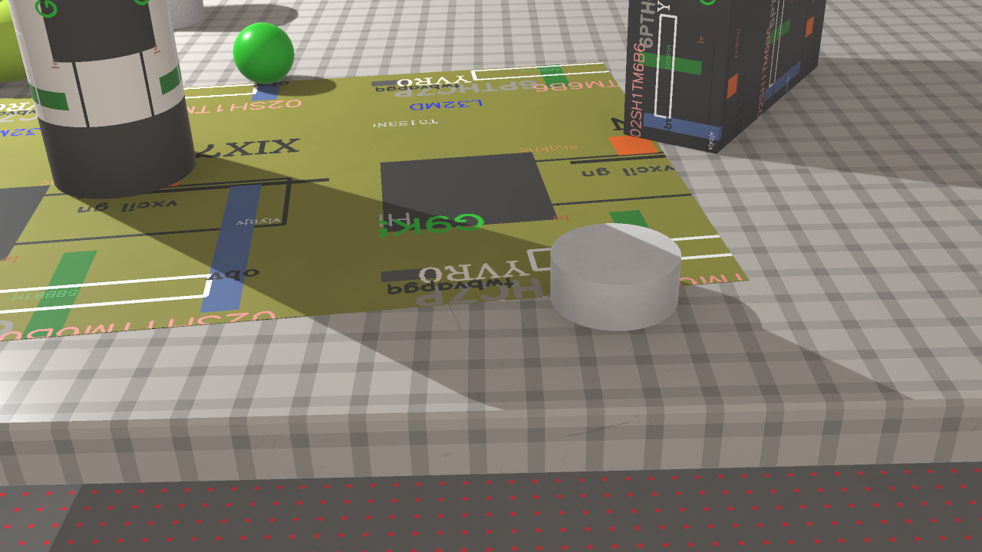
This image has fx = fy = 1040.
depth to the ball located at column 263, row 53: 0.672 m
proximity winner the cap located at column 614, row 276 vs pixel column 614, row 0: the cap located at column 614, row 276
depth at pixel column 672, row 16: 0.556 m
pixel column 816, row 306 depth estimate: 0.436 m
farther of pixel column 706, row 29 and pixel column 207, row 393: pixel column 706, row 29
depth of pixel column 691, row 81: 0.566 m
